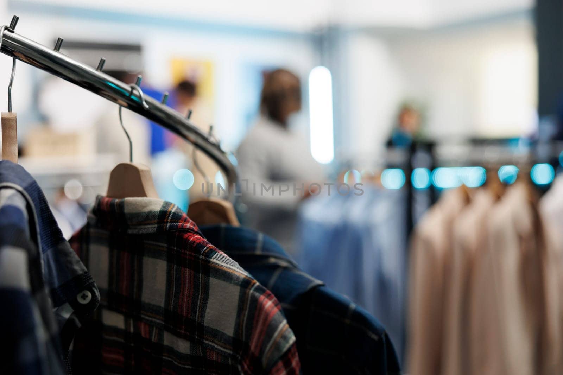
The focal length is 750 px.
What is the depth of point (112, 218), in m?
0.873
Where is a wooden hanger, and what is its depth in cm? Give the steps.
Position in the image: (132, 171)
Opposite edges: (131, 197), (137, 76)
Size in pixels = √((137 − 131)² + (197 − 76)²) = 121 px
Physical size ≈ 14.4 cm
Distance from the camera = focal length × physical size / size in pixels = 750 × 14.4 / 121 = 89.3 cm
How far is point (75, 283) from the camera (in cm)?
78.3
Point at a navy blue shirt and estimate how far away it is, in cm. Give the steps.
Position in the image: (311, 308)
Opposite edges: (213, 225), (389, 374)
Size in pixels = √((389 − 213)² + (374 − 225)²) = 231 px
Physical size ≈ 28.1 cm
Distance from the camera = focal length × physical size / size in pixels = 750 × 28.1 / 231 = 91.2 cm
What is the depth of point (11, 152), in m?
0.776
